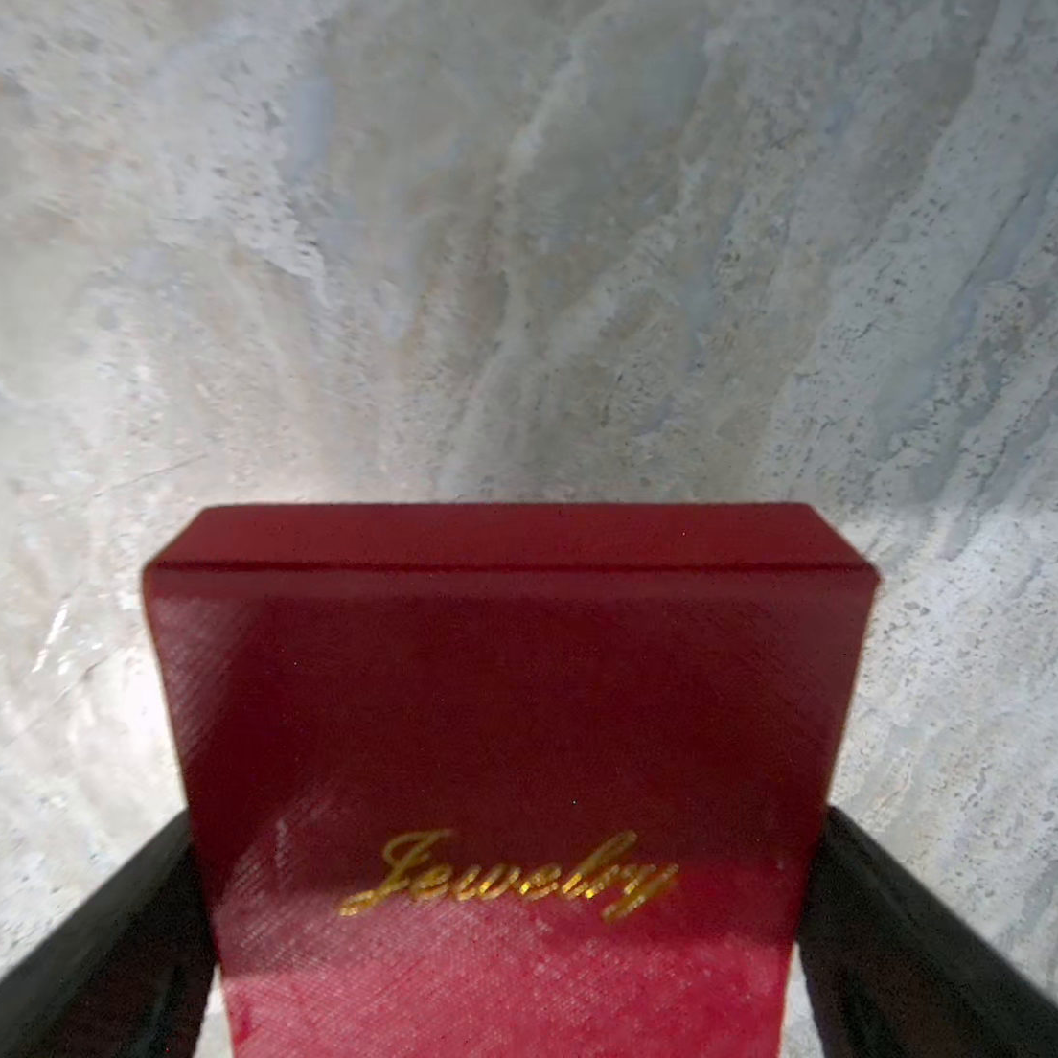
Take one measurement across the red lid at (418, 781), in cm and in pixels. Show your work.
Actual size ≈ 7.4 cm
Edges: (184, 781), (830, 781)
Size in pixels = 830 - 184 = 646 px
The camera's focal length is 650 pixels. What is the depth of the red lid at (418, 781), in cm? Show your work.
Distance = focal length × actual size / size in pixels = 650 × 7.4 / 646 = 7.4 cm
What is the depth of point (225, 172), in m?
0.135
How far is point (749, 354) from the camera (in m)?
0.136
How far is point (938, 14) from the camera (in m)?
0.121
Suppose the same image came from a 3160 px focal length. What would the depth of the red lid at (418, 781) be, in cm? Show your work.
Distance = focal length × actual size / size in pixels = 3160 × 7.4 / 646 = 36.2 cm
